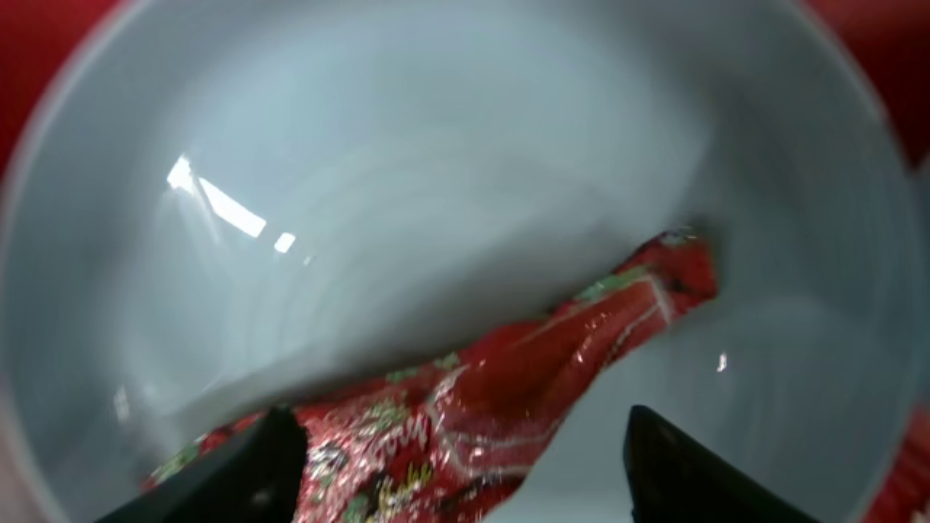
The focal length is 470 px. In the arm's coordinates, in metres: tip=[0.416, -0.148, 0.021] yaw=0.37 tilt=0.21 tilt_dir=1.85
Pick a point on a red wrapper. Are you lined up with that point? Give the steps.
Red wrapper: at (430, 436)
Where the gripper would land: (461, 407)
Offset right in the picture ~ -0.006 m
Offset up in the picture ~ -0.007 m
Picture right, in the arm's axes = (cos(yaw), sin(yaw)) = (cos(0.37), sin(0.37)) = (0.932, 0.362)
Picture up, in the arm's axes = (-sin(yaw), cos(yaw)) = (-0.362, 0.932)
Move = offset right * picture right + offset up * picture up = -0.006 * (0.932, 0.362) + (-0.007) * (-0.362, 0.932) = (-0.003, -0.009) m
Target = tip + move = (0.416, -0.148) + (-0.003, -0.009) = (0.413, -0.157) m
Length of the move = sqrt((-0.003)**2 + (-0.009)**2) = 0.009 m
Lined up (within 0.02 m)? 0.009 < 0.02, so yes
